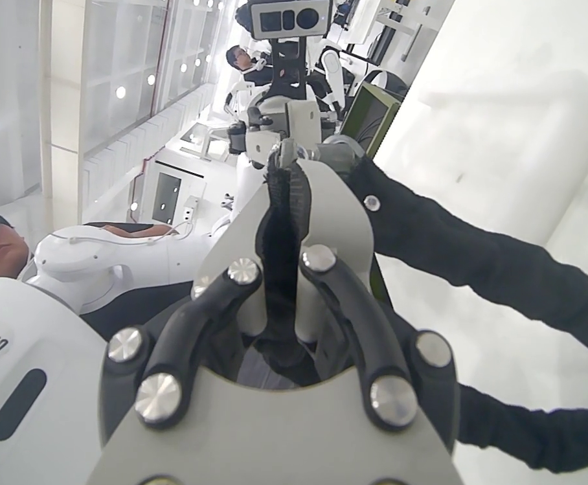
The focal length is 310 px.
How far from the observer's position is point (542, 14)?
293 millimetres

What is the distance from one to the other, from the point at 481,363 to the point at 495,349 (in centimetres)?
2.0

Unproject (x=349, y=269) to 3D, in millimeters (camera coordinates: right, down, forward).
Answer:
(15, 7, 85)

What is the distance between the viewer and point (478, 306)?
1.031ft

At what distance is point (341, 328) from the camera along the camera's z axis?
0.08 meters

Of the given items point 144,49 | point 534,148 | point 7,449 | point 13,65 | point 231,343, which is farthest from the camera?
point 144,49

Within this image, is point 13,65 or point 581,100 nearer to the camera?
point 581,100

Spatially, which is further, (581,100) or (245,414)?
(581,100)

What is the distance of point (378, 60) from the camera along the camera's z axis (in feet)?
10.20

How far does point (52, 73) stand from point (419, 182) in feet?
13.79

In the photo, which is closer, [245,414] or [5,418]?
[245,414]

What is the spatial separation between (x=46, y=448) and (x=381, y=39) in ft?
12.49

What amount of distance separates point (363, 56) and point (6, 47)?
3.79m

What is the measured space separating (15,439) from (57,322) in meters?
0.12

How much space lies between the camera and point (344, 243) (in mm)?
92

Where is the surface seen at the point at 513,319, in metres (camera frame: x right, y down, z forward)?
(0.186, 0.065, 0.276)

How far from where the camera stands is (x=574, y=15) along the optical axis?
0.841ft

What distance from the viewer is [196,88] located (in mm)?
5188

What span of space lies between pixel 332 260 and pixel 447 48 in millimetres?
555

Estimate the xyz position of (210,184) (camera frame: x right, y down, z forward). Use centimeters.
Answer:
(-143.6, -99.5, 528.5)

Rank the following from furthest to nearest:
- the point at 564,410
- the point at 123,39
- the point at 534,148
the point at 123,39 > the point at 534,148 > the point at 564,410

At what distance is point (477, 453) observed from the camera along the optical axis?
27.8 centimetres

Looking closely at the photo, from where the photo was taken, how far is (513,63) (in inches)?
12.75
